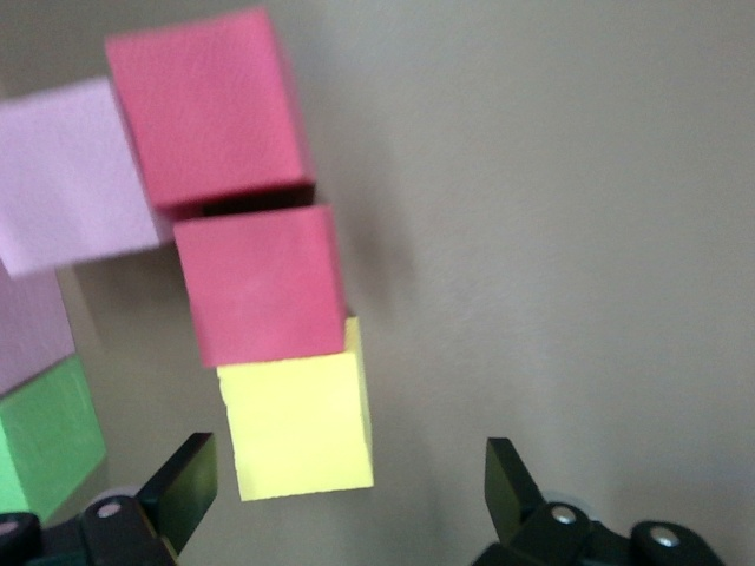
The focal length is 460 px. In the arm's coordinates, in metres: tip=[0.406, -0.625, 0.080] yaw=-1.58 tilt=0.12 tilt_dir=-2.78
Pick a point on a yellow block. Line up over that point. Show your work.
Yellow block: pixel (297, 418)
Spot straight below the gripper: (353, 422)
Offset right in the picture ≈ -0.023 m
Offset up in the picture ≈ 0.004 m
Picture right, in the arm's axes = (cos(yaw), sin(yaw)) = (cos(-1.58), sin(-1.58)) = (-0.009, -1.000)
Picture up, in the arm's axes = (-sin(yaw), cos(yaw)) = (1.000, -0.009)
Move = offset right × picture right + offset up × picture up = -0.023 × (-0.009, -1.000) + 0.004 × (1.000, -0.009) = (0.004, 0.023) m
Target = tip + move = (0.406, -0.625) + (0.004, 0.023) = (0.410, -0.602) m
Distance to move = √(0.004² + 0.023²) = 0.023 m
Lined up already (within 0.02 m)? 0.023 ≥ 0.02, so no
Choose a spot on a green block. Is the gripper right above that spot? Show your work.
Green block: pixel (47, 430)
Spot straight below the gripper: (353, 422)
Offset right in the picture ≈ -0.146 m
Offset up in the picture ≈ -0.012 m
Picture right, in the arm's axes = (cos(yaw), sin(yaw)) = (cos(-1.58), sin(-1.58)) = (-0.009, -1.000)
Picture up, in the arm's axes = (-sin(yaw), cos(yaw)) = (1.000, -0.009)
Move = offset right × picture right + offset up × picture up = -0.146 × (-0.009, -1.000) + (-0.012) × (1.000, -0.009) = (-0.011, 0.146) m
Target = tip + move = (0.406, -0.625) + (-0.011, 0.146) = (0.395, -0.479) m
Distance to move = √((-0.011)² + 0.146²) = 0.146 m
Lined up (within 0.02 m)? 0.146 ≥ 0.02, so no
